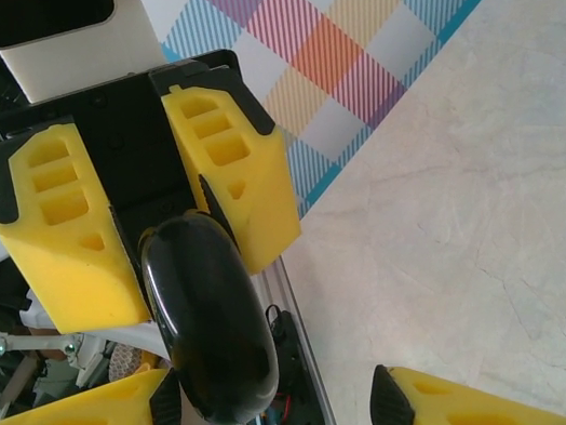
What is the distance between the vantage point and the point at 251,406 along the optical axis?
0.081 meters

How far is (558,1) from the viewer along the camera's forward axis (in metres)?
0.506

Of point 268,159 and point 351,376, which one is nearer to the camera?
point 268,159

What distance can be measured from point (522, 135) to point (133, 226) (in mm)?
437

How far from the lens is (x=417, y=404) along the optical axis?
0.231ft

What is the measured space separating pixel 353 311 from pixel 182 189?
41.1 centimetres

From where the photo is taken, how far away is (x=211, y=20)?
628mm

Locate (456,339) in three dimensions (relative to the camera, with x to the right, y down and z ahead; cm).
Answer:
(16.3, 11.9, 40.0)

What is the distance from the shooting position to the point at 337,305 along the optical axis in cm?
56.2

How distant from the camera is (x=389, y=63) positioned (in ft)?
2.340

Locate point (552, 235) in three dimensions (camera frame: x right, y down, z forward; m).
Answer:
(0.235, 0.020, 0.375)

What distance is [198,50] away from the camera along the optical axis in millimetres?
643

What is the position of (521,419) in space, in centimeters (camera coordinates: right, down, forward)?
(3.7, 3.2, 6.6)

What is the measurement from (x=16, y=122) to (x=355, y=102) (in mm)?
654

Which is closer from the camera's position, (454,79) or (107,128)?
(107,128)

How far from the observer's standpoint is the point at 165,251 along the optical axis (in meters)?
0.080

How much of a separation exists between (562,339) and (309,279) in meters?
0.360

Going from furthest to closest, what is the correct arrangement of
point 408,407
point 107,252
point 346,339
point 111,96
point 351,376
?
point 346,339 > point 351,376 > point 111,96 > point 107,252 > point 408,407

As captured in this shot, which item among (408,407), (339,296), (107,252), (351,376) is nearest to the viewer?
(408,407)

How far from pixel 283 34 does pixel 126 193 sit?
22.52 inches

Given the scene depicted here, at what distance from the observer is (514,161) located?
44.7cm

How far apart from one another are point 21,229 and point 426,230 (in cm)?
46.4
